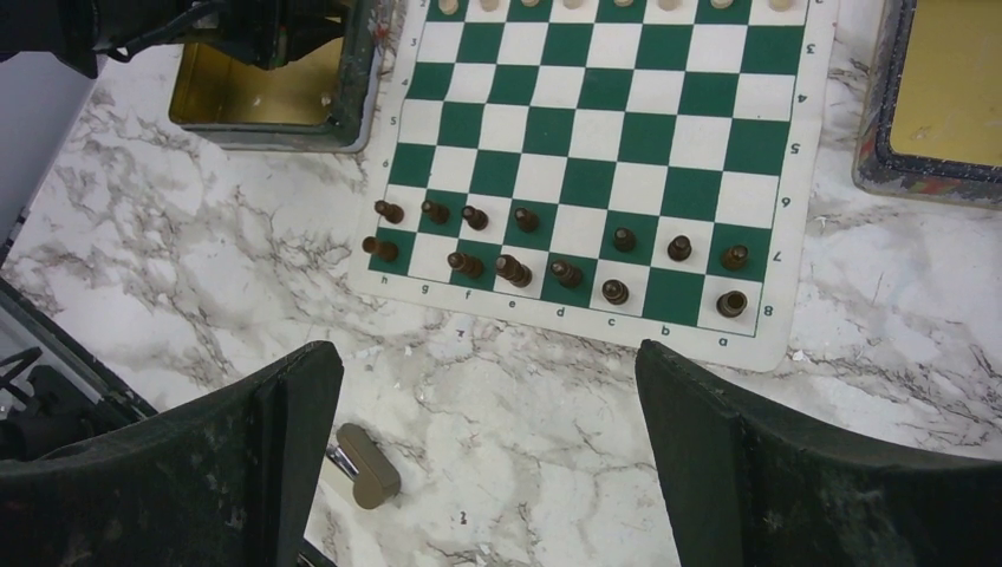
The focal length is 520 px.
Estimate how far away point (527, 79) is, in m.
0.407
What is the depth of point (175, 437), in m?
0.079
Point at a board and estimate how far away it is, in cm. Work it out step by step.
Location: (603, 115)
Edge pixels: (382, 120), (810, 187)
Apparent size = sqrt((810 - 382)^2 + (187 - 120)^2) = 433 px
Real size ≈ 33.3 cm
Distance = focal length * real size / apparent size = 520 * 33.3 / 433 = 40.0 cm
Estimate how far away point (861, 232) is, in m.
0.328
